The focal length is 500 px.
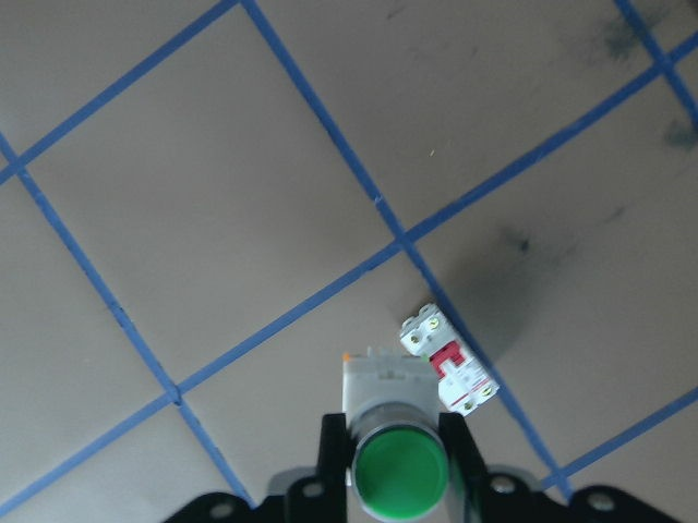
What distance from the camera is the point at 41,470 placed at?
45.2 cm

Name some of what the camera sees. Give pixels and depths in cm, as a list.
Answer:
- button (400, 475): 13.5 cm
- white circuit breaker (449, 365): 36.3 cm

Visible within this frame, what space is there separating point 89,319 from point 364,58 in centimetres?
32.3

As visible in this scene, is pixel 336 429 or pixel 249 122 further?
pixel 249 122

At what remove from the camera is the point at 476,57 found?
1.317 feet

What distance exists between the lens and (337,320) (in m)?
0.425

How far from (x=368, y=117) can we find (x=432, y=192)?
0.081 m

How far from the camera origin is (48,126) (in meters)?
0.426

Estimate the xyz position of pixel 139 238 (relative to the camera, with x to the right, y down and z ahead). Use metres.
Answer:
(-0.184, -0.018, 0.430)

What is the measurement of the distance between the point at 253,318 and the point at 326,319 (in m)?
0.062

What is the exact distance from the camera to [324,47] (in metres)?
0.408

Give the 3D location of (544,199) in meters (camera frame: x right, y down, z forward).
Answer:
(0.153, -0.048, 0.408)

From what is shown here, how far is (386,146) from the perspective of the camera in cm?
41.1

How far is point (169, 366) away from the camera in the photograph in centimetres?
43.7

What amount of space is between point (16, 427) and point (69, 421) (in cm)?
5.0

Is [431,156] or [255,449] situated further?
[255,449]

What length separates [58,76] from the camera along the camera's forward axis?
42.2 centimetres

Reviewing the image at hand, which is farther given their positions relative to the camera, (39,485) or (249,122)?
(39,485)
